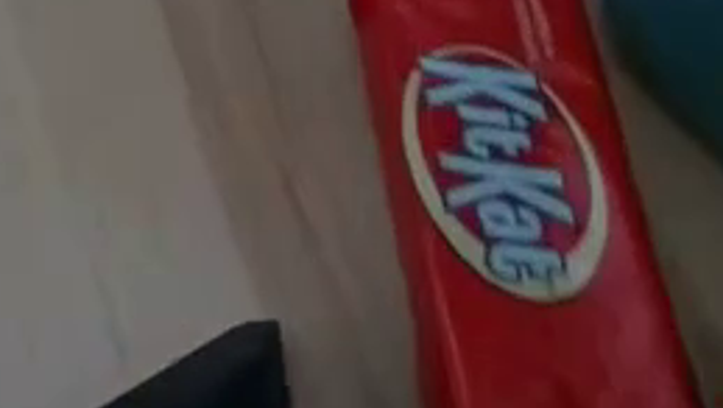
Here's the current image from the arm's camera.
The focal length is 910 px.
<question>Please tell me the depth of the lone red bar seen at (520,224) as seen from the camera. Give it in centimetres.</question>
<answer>10.6</answer>
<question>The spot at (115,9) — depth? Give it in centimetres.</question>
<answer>13.0</answer>
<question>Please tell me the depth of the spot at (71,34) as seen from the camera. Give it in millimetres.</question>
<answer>129</answer>
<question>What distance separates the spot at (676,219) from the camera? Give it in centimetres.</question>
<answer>11.7</answer>
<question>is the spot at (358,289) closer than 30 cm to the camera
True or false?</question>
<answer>True</answer>
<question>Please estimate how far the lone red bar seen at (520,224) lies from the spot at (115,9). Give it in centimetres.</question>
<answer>6.6</answer>
